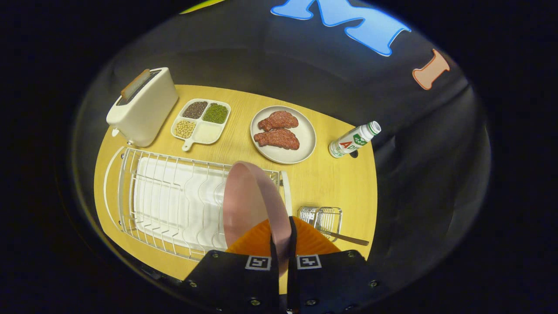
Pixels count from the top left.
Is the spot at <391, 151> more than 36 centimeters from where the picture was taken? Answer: yes
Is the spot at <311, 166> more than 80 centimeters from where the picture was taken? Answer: no
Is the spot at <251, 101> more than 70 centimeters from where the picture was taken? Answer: no
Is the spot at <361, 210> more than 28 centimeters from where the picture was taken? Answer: yes
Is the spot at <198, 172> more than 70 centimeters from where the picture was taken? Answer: no
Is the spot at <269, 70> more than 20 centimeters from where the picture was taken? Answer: yes
